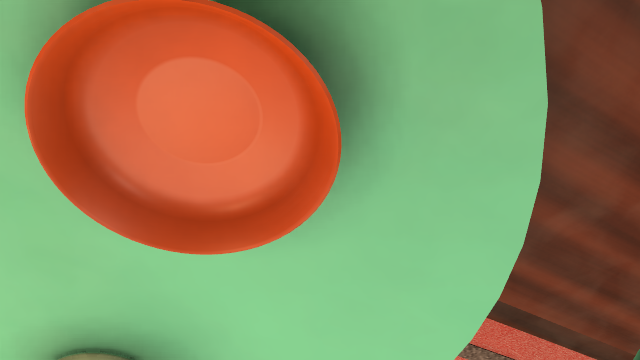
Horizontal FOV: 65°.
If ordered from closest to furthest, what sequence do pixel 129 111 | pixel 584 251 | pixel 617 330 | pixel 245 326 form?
pixel 129 111 < pixel 245 326 < pixel 584 251 < pixel 617 330

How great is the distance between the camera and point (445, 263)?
0.313 metres

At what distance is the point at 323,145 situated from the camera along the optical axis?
0.224m

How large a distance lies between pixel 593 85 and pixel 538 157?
0.081m

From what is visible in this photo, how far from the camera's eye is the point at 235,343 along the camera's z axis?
0.360m

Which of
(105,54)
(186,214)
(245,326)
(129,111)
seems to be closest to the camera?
(105,54)

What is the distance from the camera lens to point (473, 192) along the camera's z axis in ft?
0.909

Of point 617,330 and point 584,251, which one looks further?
point 617,330

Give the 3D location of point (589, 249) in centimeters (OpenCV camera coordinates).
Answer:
(21.4, 5.5, 39.6)

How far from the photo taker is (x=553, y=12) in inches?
10.87

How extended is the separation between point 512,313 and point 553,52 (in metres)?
0.250

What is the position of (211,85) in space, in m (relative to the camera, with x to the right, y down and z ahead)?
(-0.049, -0.043, 0.225)

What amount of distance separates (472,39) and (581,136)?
0.502 ft

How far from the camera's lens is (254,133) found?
241 mm

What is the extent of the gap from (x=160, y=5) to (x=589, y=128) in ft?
0.902

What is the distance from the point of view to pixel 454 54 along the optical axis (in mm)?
226

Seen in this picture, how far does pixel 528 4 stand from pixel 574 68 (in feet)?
0.349

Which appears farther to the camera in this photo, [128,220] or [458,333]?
[458,333]

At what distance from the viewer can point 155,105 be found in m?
0.230

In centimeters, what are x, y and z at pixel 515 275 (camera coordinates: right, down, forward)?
(16.2, 7.9, 41.3)

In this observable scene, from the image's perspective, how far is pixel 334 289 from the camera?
1.069 feet

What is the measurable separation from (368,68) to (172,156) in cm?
10.5

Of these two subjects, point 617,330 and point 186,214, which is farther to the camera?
point 617,330
